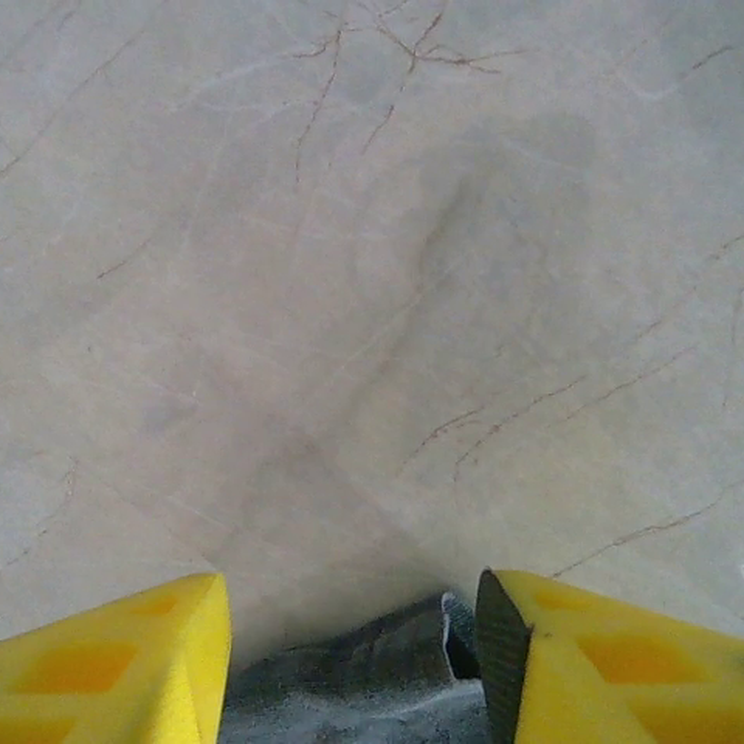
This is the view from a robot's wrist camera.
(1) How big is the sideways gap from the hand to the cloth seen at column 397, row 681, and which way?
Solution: That's 0.8 cm right.
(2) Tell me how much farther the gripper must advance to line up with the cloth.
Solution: Looks like 0.7 cm.
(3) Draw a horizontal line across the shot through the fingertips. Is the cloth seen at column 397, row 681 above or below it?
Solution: The cloth seen at column 397, row 681 appears below the fingertips in the shot.
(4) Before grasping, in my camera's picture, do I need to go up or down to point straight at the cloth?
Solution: It has to go down to point at the cloth.
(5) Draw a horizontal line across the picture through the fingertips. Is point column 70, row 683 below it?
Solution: Yes.
